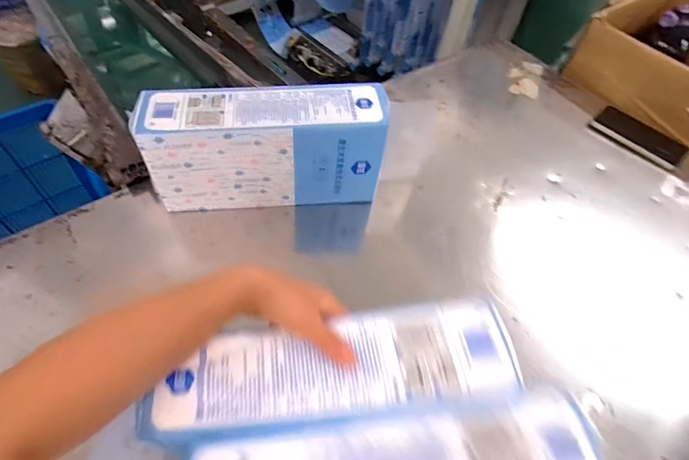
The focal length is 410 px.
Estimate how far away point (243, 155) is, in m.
0.557
